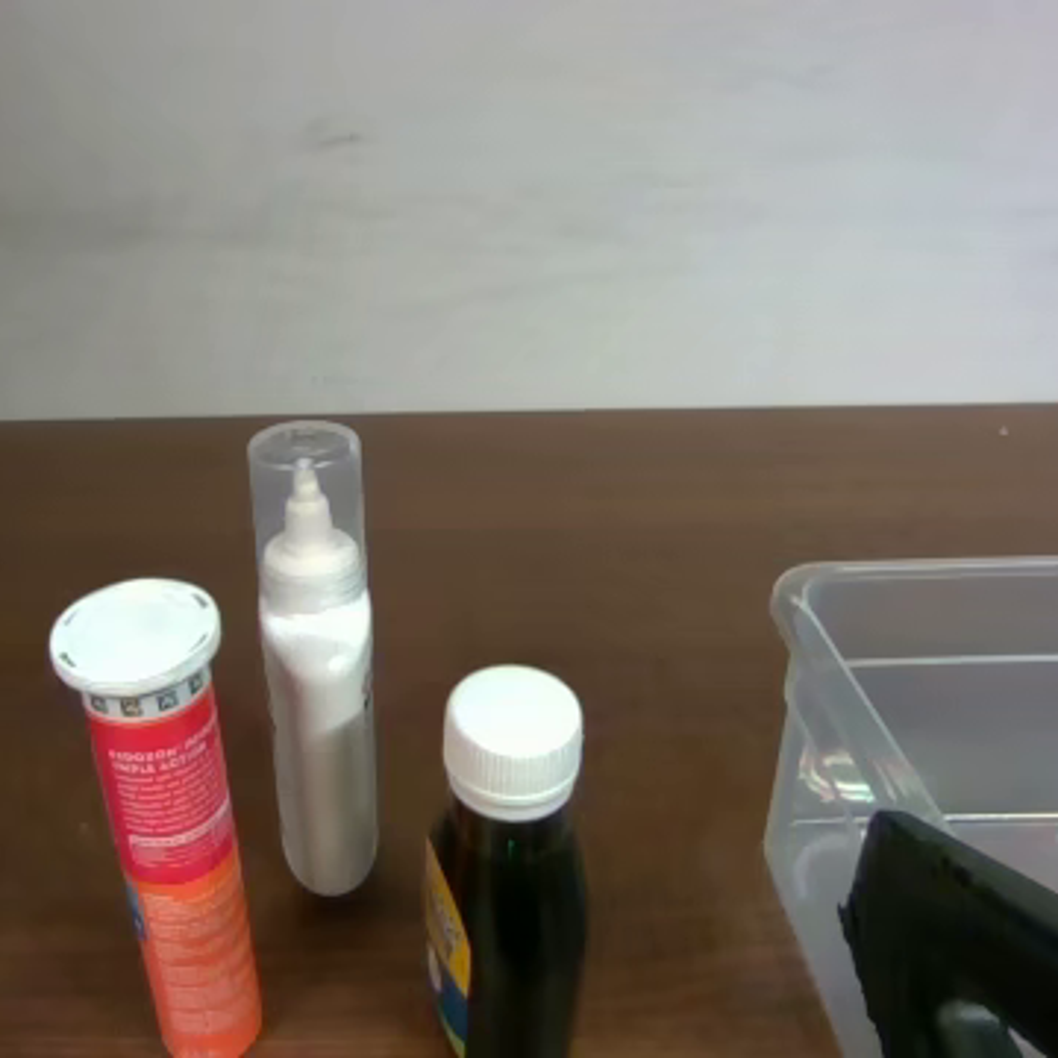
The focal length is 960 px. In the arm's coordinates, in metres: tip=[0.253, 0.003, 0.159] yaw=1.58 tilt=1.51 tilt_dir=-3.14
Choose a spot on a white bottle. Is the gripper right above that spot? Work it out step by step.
White bottle: pixel (315, 598)
Going straight down, the gripper lands: below the picture
Error right in the picture ≈ -0.023 m
Error up in the picture ≈ 0.146 m
Picture right, in the arm's axes = (cos(yaw), sin(yaw)) = (cos(1.58), sin(1.58)) = (-0.009, 1.000)
Picture up, in the arm's axes = (-sin(yaw), cos(yaw)) = (-1.000, -0.009)
Move = error right × picture right + error up × picture up = -0.023 × (-0.009, 1.000) + 0.146 × (-1.000, -0.009) = (-0.146, -0.024) m
Goal = tip + move = (0.253, 0.003) + (-0.146, -0.024) = (0.107, -0.021) m
Length of the move = √((-0.146)² + (-0.024)²) = 0.148 m
Lined up (within 0.02 m)? 0.148 ≥ 0.02, so no
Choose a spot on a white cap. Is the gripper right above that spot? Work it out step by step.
White cap: pixel (509, 724)
Going straight down, the gripper lands: below the picture
Error right in the picture ≈ 0.023 m
Error up in the picture ≈ 0.088 m
Picture right, in the arm's axes = (cos(yaw), sin(yaw)) = (cos(1.58), sin(1.58)) = (-0.009, 1.000)
Picture up, in the arm's axes = (-sin(yaw), cos(yaw)) = (-1.000, -0.009)
Move = error right × picture right + error up × picture up = 0.023 × (-0.009, 1.000) + 0.088 × (-1.000, -0.009) = (-0.088, 0.022) m
Goal = tip + move = (0.253, 0.003) + (-0.088, 0.022) = (0.165, 0.025) m
Length of the move = √((-0.088)² + 0.022²) = 0.091 m
Lined up (within 0.02 m)? 0.091 ≥ 0.02, so no
